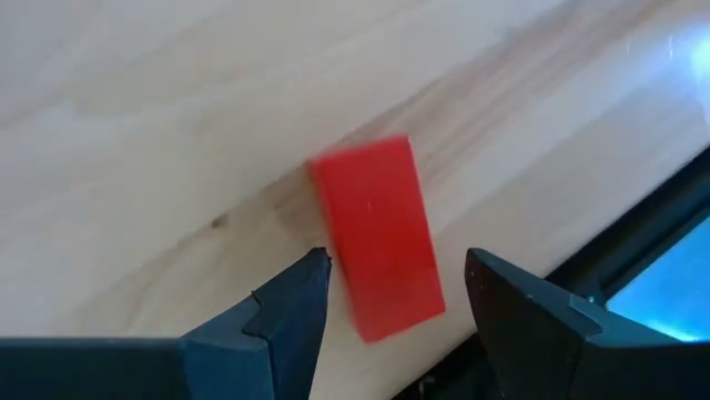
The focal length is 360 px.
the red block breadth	0.030m.
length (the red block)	0.061m.
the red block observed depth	0.110m.
